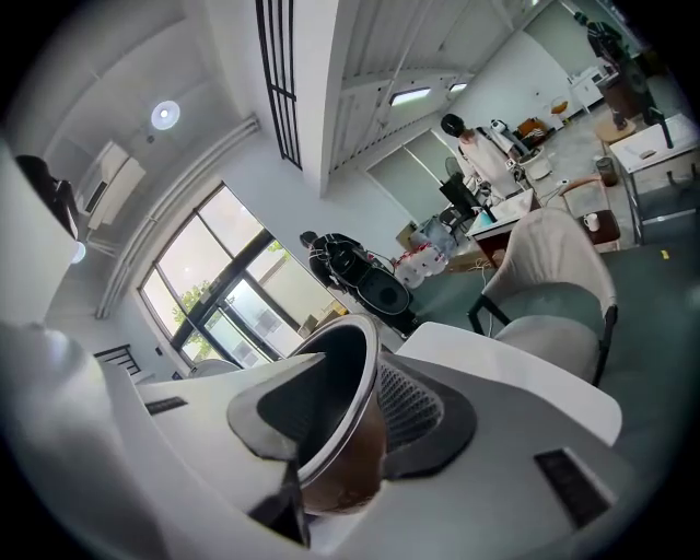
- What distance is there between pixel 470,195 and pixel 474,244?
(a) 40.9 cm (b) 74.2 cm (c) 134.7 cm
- (c) 134.7 cm
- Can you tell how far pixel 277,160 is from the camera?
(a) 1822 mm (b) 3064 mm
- (b) 3064 mm
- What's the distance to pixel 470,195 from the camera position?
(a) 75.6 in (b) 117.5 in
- (b) 117.5 in
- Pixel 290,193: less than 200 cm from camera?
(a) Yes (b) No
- (b) No
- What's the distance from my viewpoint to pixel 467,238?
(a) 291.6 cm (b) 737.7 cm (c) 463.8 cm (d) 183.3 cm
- (a) 291.6 cm
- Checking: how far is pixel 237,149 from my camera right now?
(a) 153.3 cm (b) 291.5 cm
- (b) 291.5 cm
